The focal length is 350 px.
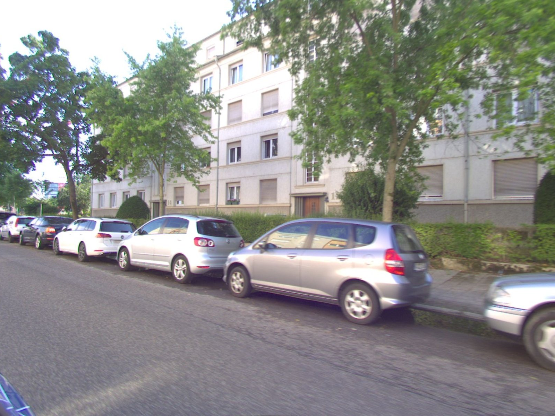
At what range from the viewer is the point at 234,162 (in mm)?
26357

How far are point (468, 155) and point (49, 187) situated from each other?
3390cm

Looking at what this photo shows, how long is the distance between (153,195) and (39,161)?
13358 mm

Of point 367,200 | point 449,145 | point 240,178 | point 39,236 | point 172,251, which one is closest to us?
point 172,251

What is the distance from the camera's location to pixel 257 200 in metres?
24.3

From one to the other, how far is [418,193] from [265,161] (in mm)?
12326

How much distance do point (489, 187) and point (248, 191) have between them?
14.9m

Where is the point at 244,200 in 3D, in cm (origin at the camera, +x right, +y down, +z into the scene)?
(-243, -53, 2519)

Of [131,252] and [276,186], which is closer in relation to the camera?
[131,252]

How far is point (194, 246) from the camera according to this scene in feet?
24.8

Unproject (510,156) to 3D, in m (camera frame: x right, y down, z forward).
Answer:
(9.93, -2.12, 15.00)

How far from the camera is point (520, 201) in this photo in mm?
14593

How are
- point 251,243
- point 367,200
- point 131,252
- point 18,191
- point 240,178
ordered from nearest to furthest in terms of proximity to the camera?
point 251,243 → point 131,252 → point 367,200 → point 240,178 → point 18,191

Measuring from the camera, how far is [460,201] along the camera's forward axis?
1601 centimetres

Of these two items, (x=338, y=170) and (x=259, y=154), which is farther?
(x=259, y=154)

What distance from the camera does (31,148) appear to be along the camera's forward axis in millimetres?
20242

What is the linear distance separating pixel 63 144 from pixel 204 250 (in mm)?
19931

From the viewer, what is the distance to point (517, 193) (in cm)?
1481

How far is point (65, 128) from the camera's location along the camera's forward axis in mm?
25090

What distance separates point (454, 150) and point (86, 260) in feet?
51.9

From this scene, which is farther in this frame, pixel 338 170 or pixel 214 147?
pixel 214 147

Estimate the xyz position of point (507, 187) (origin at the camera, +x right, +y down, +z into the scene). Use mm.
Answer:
(9845, -851, 15070)

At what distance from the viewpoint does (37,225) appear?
15.1 metres
